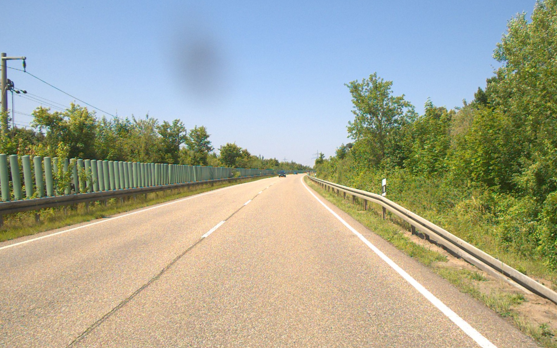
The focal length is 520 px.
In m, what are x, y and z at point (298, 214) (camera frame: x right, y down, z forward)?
(0.73, 1.41, 18.83)

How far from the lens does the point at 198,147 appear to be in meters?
63.0

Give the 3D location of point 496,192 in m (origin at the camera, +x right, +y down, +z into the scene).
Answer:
(7.11, 0.59, 16.72)

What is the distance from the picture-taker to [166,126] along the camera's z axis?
48.3m

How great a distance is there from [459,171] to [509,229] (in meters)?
4.81

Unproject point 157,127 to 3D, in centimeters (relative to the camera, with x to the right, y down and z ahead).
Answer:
(-999, -370, 4307)

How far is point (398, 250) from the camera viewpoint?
10285 mm

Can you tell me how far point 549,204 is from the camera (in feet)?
38.7

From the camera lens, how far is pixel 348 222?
1601cm

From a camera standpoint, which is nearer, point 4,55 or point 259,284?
point 259,284

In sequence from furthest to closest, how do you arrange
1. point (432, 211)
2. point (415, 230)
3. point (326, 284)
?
1. point (432, 211)
2. point (415, 230)
3. point (326, 284)

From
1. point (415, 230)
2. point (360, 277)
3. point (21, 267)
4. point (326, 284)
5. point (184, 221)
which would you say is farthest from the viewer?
point (184, 221)

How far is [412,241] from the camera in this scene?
35.9 ft

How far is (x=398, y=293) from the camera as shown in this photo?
21.8ft

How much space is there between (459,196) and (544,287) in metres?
10.9

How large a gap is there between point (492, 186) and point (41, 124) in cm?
2055

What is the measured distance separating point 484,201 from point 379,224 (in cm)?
330

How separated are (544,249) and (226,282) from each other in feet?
28.0

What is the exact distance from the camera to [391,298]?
6.39m

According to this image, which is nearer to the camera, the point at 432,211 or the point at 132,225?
the point at 132,225

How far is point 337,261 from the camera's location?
903cm

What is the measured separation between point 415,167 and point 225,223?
1370 centimetres
